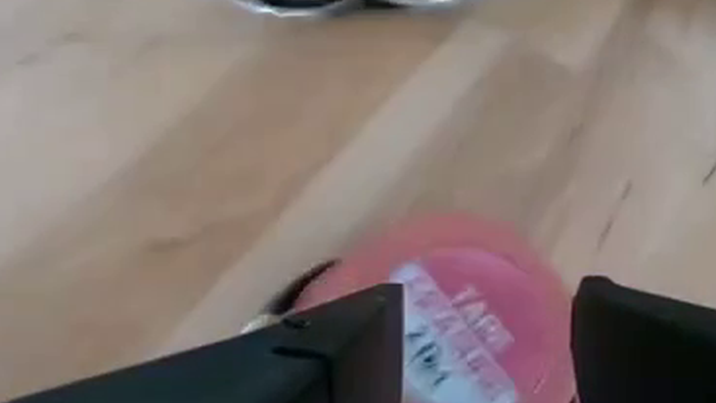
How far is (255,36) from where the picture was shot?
217mm

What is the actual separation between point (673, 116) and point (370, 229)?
0.396ft

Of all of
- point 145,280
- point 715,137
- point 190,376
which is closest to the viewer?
point 190,376

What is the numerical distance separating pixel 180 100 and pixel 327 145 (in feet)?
0.153

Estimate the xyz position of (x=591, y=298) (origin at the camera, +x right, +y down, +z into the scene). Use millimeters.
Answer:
(34, 14, 89)

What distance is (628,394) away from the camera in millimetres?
79

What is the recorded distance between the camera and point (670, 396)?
0.229ft

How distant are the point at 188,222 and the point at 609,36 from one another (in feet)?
0.556

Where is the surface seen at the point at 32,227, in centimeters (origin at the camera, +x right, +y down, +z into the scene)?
(-8.3, 0.7, 17.1)

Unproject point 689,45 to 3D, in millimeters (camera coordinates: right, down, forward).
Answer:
(131, -61, 236)

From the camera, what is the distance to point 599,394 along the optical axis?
0.087 metres

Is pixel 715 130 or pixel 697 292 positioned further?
pixel 715 130

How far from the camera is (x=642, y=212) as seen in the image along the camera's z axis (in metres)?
0.190

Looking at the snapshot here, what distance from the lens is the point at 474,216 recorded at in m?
0.185

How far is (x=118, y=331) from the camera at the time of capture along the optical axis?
0.157 meters

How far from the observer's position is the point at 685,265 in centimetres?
18.1

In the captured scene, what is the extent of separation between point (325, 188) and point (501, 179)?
0.054m

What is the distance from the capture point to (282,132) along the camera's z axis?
19.6 centimetres

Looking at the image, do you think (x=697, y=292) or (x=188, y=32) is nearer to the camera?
(x=697, y=292)

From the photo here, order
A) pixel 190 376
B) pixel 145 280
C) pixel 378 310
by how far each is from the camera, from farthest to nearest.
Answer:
pixel 145 280 → pixel 378 310 → pixel 190 376

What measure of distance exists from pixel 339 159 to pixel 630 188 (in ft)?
0.306

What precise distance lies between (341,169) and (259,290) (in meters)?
0.045

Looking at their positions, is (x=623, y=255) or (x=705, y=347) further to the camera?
(x=623, y=255)
